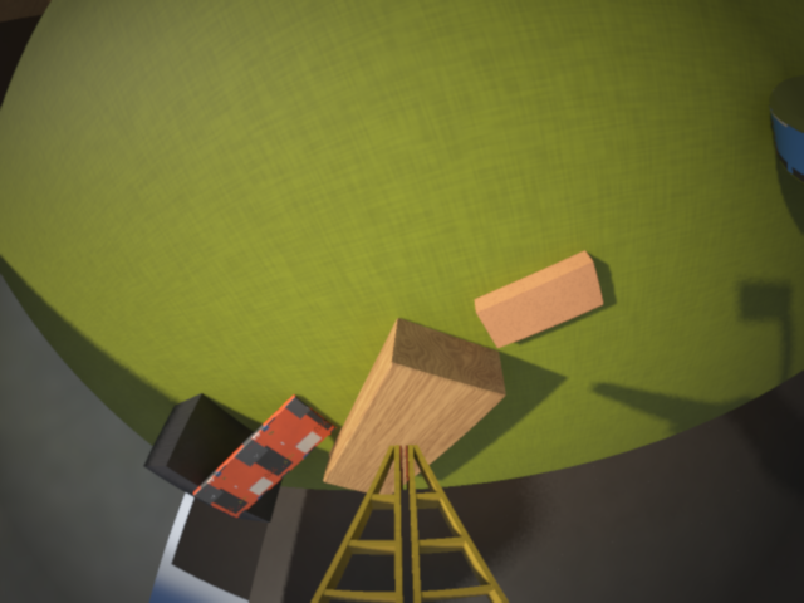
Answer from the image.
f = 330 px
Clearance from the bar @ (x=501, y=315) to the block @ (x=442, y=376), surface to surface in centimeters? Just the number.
1.0
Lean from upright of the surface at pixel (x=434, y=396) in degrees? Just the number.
90
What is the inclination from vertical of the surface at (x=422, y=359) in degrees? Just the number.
0
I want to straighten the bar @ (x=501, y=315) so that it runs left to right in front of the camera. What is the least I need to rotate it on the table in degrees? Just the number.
33
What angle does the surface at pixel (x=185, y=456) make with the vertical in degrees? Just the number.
0
